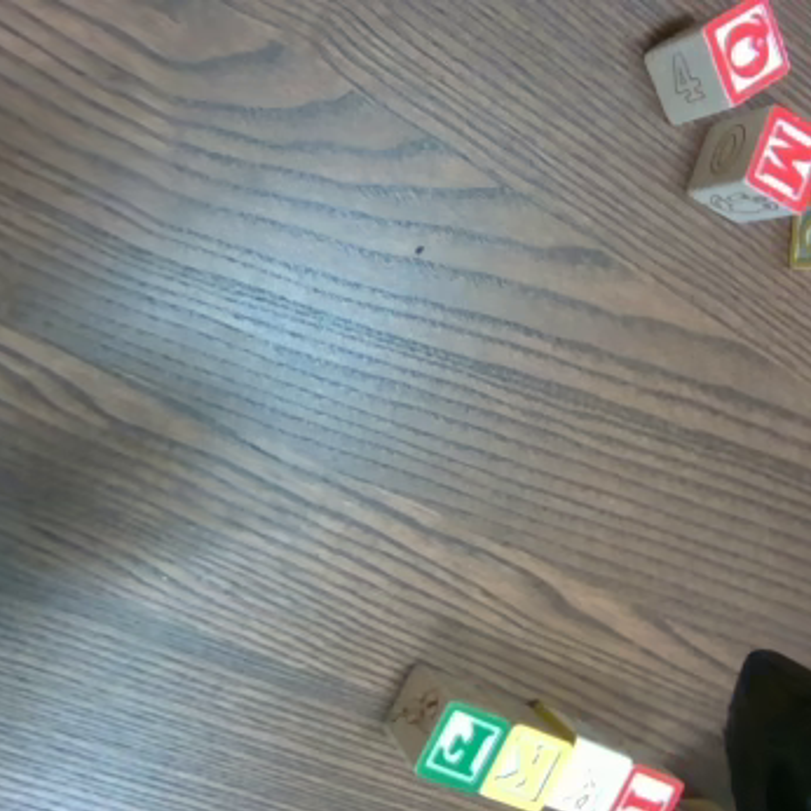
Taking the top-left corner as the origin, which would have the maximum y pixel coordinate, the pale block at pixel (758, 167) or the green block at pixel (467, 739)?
the green block
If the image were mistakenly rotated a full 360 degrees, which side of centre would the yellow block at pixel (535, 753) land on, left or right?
right
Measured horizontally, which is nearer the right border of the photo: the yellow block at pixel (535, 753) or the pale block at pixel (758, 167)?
the pale block
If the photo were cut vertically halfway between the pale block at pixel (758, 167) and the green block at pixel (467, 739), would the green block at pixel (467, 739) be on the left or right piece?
left
